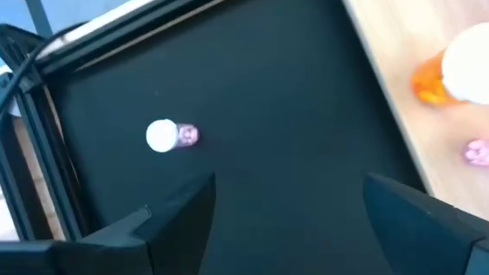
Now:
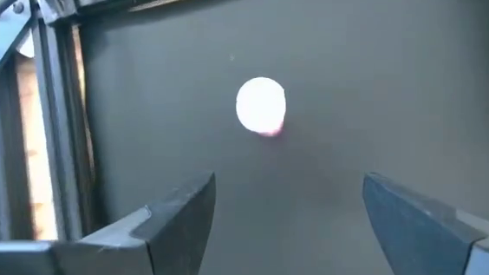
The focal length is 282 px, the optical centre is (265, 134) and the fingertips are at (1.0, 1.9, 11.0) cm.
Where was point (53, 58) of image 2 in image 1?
[34, 115]
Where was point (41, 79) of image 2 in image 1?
[29, 130]
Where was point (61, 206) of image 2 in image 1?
[63, 215]
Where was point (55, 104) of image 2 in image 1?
[42, 146]
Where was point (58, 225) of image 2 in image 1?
[63, 228]
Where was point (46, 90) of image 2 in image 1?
[35, 138]
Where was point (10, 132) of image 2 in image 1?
[17, 168]
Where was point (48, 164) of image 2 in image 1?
[47, 188]
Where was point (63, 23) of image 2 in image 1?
[37, 89]
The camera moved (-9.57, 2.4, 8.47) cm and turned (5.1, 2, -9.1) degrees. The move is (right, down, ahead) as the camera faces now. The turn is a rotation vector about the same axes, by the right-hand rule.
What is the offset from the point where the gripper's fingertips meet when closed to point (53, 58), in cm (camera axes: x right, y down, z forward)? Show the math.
Match in image 1: (34, 115)
Lens distortion: small
Without the rotation = (34, 115) rotated by (-5.1, -2, 9.1) degrees = (23, 102)
Shift in y = 102 - 58 = 44 px
Pixels from centre = 102 - 134 = -32 px
Depth = (focal length × move down - pixels from centre × move ahead) / shift = (282 × 2.4 - (-32) × 8.47) / 44 = (676.8 - (-271.04)) / 44 = 947.84 / 44 = 21.5 cm
Right of the camera ≈ -16.4 cm
Down from the camera ≈ -5.9 cm
Offset = (right, down, depth) - fingertips = (-16.4, -5.9, 21.5) - (1.0, 1.9, 11.0) = (-17.4, -7.8, 10.5) cm
Would closing now pinch that exact spot? no
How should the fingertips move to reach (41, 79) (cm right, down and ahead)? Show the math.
Match in image 1: (29, 130)
Lens distortion: small
Without the rotation = (29, 130) rotated by (-5.1, -2, 9.1) degrees = (14, 116)
Shift in y = 116 - 79 = 37 px
Pixels from centre = 116 - 134 = -18 px
Depth = (focal length × move down - pixels from centre × move ahead) / shift = (282 × 2.4 - (-18) × 8.47) / 37 = (676.8 - (-152.46)) / 37 = 829.26 / 37 = 22.4 cm
Right of the camera ≈ -18.1 cm
Down from the camera ≈ -4.5 cm
Offset = (right, down, depth) - fingertips = (-18.1, -4.5, 22.4) - (1.0, 1.9, 11.0) = (-19.1, -6.4, 11.4) cm
Would closing now pinch that exact spot? no
